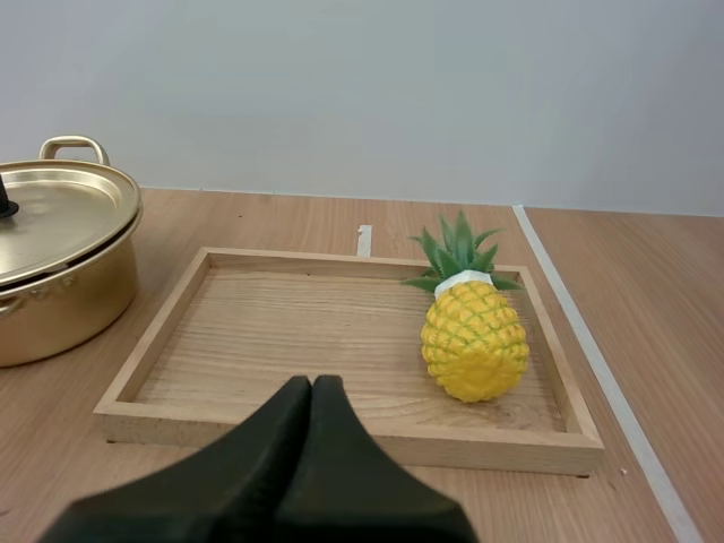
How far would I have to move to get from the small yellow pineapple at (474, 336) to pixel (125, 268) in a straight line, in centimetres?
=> 23.9
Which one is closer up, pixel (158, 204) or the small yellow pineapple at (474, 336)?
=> small yellow pineapple at (474, 336)
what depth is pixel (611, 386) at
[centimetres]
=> 28.2
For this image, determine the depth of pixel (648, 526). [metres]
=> 0.211
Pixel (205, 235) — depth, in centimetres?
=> 41.3
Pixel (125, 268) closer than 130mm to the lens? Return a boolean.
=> false
